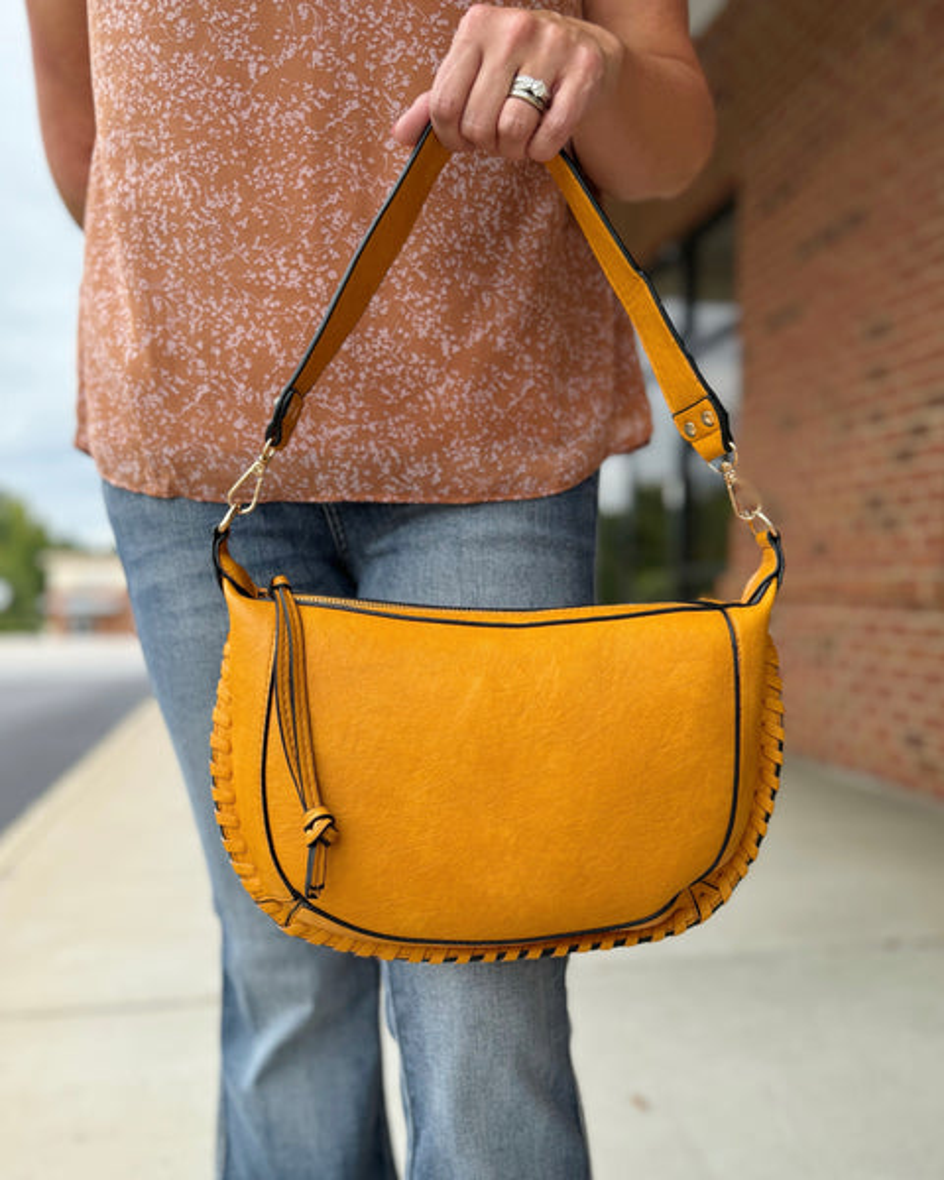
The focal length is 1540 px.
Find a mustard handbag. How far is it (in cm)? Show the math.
Pixel: (496, 716)
Endpoints: (461, 958), (573, 162)
Size in pixels = √((573 - 461)² + (958 - 162)²) = 804 px
Physical size ≈ 41.3 cm
Distance = focal length · physical size / size in pixels = 1540 · 41.3 / 804 = 79.1 cm
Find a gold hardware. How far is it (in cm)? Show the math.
Pixel: (240, 482)
Endpoints: (221, 531), (272, 445)
Size in pixels = √((272 - 221)² + (531 - 445)²) = 100 px
Physical size ≈ 5.4 cm
Distance = focal length · physical size / size in pixels = 1540 · 5.4 / 100 = 83.2 cm
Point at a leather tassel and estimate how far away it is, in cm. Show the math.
Pixel: (299, 732)
Endpoints: (280, 579), (319, 893)
Size in pixels = √((319 - 280)² + (893 - 579)²) = 316 px
Physical size ≈ 16.1 cm
Distance = focal length · physical size / size in pixels = 1540 · 16.1 / 316 = 78.5 cm
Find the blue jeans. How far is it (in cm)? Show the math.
Pixel: (317, 992)
Endpoints: (317, 508), (412, 1175)
Size in pixels = √((412 - 317)² + (1175 - 508)²) = 674 px
Physical size ≈ 39.8 cm
Distance = focal length · physical size / size in pixels = 1540 · 39.8 / 674 = 90.9 cm
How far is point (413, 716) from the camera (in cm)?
78.6
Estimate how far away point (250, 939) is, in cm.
95.5
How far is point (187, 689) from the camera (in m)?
0.923
